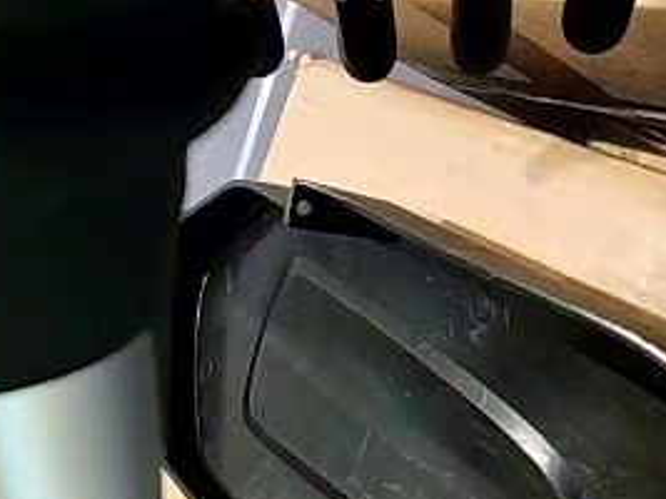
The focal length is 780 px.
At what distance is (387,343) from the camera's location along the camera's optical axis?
288 millimetres

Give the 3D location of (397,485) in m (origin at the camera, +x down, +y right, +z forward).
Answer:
(0.082, 0.023, 0.280)

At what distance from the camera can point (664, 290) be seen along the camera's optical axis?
0.689 feet

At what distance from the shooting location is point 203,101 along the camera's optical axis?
6.7 cm

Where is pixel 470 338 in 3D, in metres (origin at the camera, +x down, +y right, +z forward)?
(0.029, 0.045, 0.257)

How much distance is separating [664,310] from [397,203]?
114 millimetres

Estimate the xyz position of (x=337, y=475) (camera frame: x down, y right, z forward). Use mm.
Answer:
(85, 3, 307)

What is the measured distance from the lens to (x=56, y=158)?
0.204 ft

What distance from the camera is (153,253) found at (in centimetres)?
7.5

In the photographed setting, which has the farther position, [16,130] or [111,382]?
[111,382]

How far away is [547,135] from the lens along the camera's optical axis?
25.1 cm

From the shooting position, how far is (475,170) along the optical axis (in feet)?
0.890

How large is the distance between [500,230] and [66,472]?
0.195 m

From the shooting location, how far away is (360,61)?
17.1 centimetres

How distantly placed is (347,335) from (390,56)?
0.156 meters

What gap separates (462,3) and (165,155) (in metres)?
0.104

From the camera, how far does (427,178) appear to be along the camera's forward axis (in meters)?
0.290

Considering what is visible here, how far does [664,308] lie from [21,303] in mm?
181
